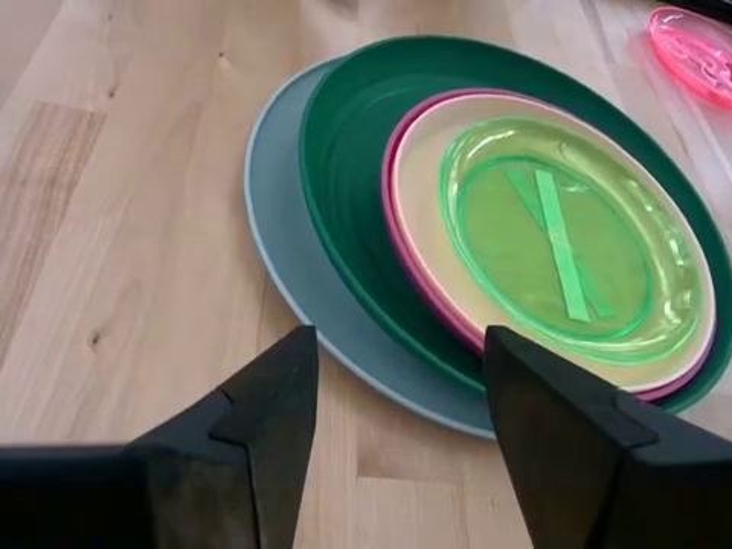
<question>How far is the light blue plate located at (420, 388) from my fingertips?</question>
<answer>0.107 meters.</answer>
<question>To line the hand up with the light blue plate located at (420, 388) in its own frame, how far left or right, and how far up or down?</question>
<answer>Right 0.018 meters / down 0.063 meters.</answer>
